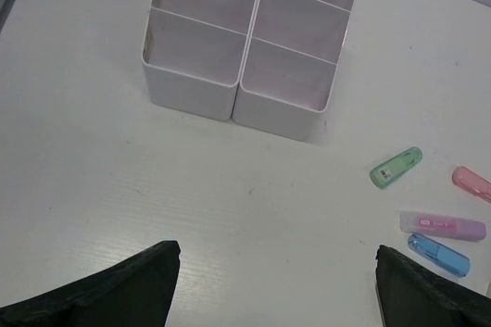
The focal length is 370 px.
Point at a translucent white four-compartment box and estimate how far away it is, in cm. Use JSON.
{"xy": [266, 43], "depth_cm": 35.7}
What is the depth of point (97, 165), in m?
0.372
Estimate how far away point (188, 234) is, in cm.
38.0
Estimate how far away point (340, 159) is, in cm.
45.4
